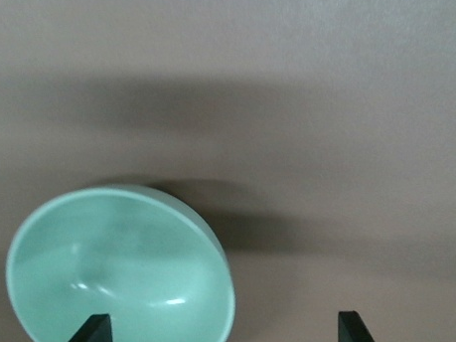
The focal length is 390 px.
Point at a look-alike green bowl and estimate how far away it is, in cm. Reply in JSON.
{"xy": [126, 253], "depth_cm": 27.4}
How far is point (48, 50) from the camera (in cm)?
23.6
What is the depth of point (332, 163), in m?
0.25
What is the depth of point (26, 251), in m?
0.23
